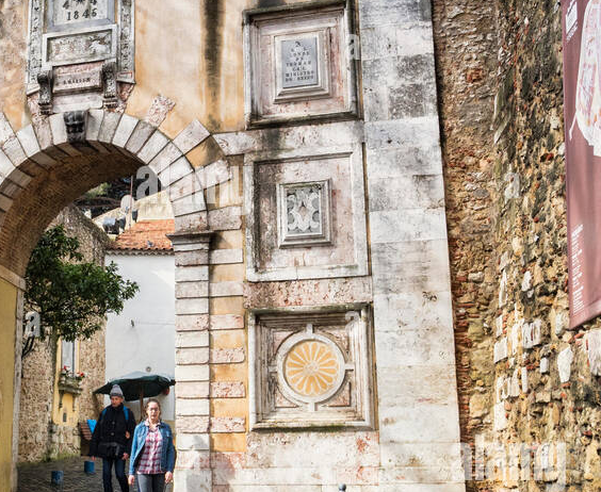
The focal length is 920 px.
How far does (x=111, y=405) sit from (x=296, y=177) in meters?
4.43

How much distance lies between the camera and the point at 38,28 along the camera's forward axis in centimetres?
1175

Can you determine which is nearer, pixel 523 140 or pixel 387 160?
pixel 523 140

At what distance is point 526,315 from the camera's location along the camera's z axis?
874 centimetres

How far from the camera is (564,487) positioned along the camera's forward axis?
7.37 metres

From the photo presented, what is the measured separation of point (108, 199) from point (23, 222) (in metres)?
21.7

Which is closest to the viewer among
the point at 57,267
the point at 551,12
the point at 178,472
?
the point at 551,12

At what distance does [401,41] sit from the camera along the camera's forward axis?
432 inches

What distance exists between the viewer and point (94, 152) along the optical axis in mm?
11823

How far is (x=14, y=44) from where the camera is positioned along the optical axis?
11.8m

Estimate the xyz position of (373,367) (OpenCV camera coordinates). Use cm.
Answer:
(78, 135, 1033)

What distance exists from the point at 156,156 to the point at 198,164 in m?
0.57

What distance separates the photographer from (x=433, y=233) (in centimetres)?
1047

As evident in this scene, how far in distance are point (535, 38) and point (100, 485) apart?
10.9 meters

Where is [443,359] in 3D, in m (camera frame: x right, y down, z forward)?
(1.52, 1.22, 10.21)

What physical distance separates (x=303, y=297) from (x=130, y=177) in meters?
4.21

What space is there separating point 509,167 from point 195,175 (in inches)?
144

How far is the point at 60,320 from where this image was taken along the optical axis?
16.2 meters

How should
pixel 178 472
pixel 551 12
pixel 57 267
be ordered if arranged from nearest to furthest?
pixel 551 12 < pixel 178 472 < pixel 57 267

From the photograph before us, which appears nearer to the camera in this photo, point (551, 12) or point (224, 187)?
point (551, 12)

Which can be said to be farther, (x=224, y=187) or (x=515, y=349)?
(x=224, y=187)

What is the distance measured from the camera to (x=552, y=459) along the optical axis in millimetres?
7715

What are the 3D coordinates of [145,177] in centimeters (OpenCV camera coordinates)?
(-210, -93, 1226)
